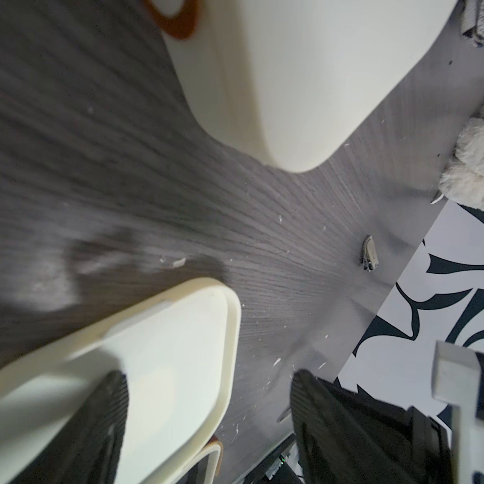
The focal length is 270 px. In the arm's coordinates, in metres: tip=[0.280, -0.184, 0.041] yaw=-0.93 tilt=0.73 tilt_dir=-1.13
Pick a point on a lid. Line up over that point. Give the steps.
Lid: at (168, 341)
Spot straight below the gripper: (170, 348)
Gap right in the picture ≈ 0.000 m
Gap up in the picture ≈ 0.005 m
Picture right, in the arm's axes = (cos(yaw), sin(yaw)) = (cos(-0.93), sin(-0.93)) = (0.598, -0.802)
Picture up, in the arm's axes = (-sin(yaw), cos(yaw)) = (0.802, 0.598)
Move = gap right × picture right + gap up × picture up = 0.000 × (0.598, -0.802) + 0.005 × (0.802, 0.598) = (0.004, 0.003) m
Goal = tip + move = (0.280, -0.184) + (0.004, 0.003) = (0.284, -0.181) m
Length of the move = √(0.004² + 0.003²) = 0.005 m
Lined up before the move (within 0.02 m)? 0.005 < 0.02, so yes
